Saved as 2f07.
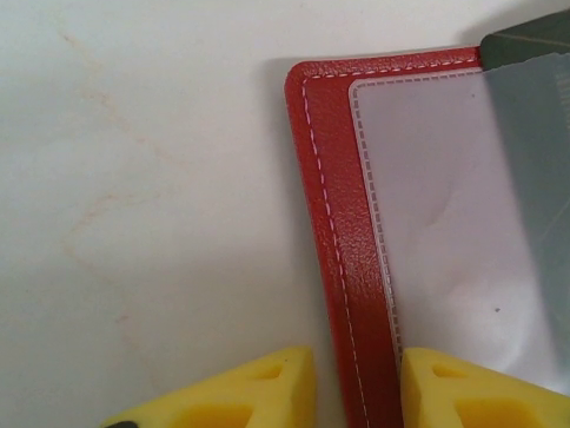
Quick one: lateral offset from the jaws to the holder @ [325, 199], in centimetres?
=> left: 0.6 centimeters
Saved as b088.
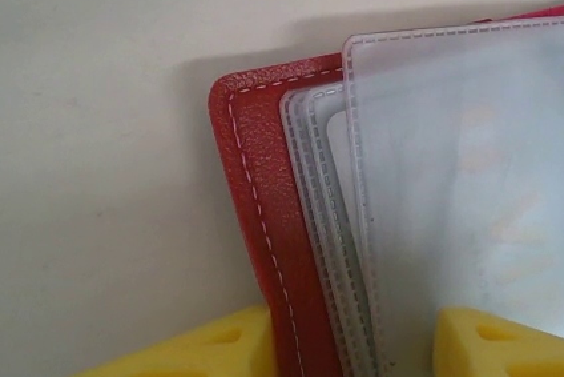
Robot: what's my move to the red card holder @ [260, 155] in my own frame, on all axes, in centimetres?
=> left: 1.7 centimeters, up: 3.1 centimeters and forward: 1.0 centimeters
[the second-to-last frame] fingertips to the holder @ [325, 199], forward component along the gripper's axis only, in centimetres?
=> 1.2 centimeters
